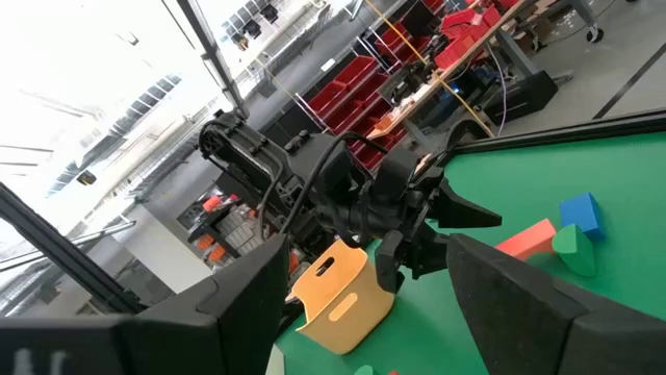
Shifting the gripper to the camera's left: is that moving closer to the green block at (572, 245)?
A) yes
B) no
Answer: B
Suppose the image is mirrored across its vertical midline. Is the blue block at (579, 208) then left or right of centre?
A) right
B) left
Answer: B
